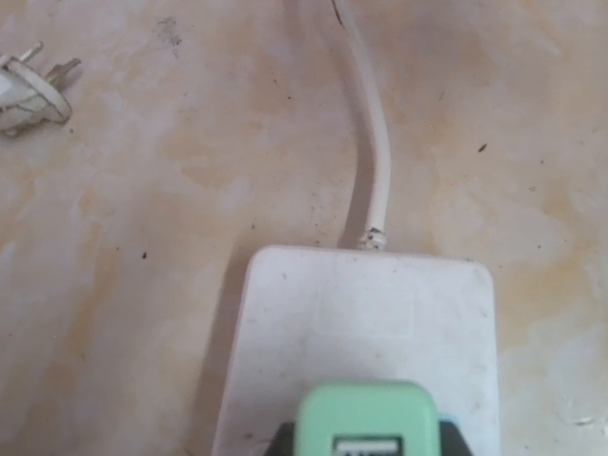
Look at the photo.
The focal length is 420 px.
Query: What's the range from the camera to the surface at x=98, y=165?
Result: 20.2 cm
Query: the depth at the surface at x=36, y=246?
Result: 19.1 cm
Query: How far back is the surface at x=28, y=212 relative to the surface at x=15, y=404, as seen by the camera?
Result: 3.1 cm
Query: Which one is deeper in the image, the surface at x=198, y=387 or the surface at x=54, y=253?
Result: the surface at x=54, y=253
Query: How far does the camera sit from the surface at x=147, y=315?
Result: 17.2 cm
